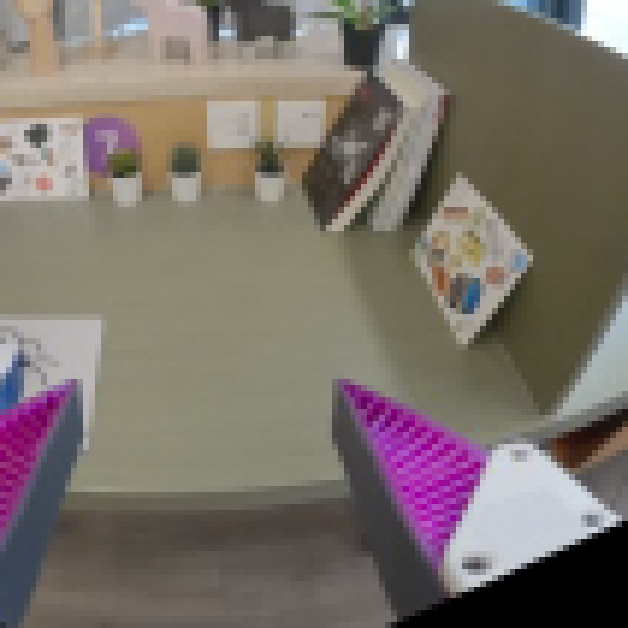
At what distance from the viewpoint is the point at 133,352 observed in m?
0.60

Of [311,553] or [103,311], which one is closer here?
[103,311]

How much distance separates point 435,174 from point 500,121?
0.20 metres

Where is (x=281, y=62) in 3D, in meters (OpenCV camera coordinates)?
(-0.047, -0.451, 0.860)

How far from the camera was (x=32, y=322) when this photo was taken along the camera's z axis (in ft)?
1.98

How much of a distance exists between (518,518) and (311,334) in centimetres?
56.9

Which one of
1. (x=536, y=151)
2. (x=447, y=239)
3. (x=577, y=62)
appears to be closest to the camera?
(x=577, y=62)

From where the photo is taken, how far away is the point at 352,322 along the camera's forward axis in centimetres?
68.0

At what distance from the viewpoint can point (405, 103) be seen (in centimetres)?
70.3

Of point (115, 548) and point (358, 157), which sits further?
point (115, 548)

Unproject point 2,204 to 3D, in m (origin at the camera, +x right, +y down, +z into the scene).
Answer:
(-0.558, -0.180, 0.802)

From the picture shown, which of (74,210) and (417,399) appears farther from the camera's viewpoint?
(74,210)

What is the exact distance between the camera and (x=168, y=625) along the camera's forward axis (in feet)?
3.15

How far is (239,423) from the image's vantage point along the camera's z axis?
21.42 inches

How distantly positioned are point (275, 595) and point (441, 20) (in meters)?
1.17

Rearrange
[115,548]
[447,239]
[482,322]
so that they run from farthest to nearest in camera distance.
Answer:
[115,548], [447,239], [482,322]

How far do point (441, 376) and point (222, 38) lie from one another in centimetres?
80.0

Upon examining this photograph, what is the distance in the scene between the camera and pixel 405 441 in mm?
129

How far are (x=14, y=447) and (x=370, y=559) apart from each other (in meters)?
1.20

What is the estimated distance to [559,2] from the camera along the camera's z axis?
4.389ft

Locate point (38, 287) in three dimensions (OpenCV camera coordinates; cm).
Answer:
(-38.1, -2.5, 65.5)

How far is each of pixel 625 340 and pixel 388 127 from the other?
0.50 meters

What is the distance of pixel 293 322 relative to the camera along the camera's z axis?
0.67 m
